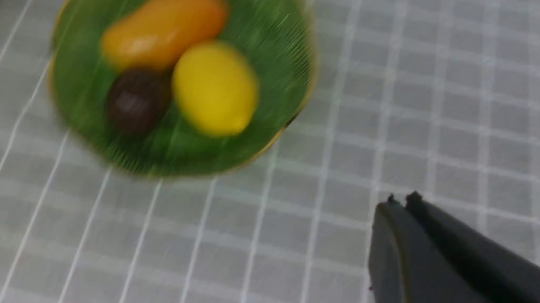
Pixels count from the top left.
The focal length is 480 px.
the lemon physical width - 7.3 cm
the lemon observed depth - 40.3 cm
